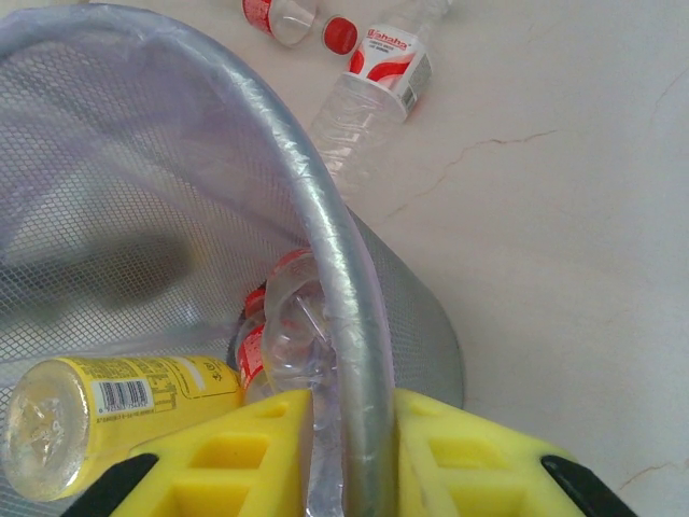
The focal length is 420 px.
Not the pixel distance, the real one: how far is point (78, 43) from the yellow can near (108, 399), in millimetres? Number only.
157
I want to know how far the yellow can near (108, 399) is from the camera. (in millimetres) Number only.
205
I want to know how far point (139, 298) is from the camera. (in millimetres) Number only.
279
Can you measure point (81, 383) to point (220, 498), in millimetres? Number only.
182
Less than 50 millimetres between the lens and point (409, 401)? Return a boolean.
False
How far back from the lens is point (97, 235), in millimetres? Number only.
243
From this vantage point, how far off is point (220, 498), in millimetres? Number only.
59
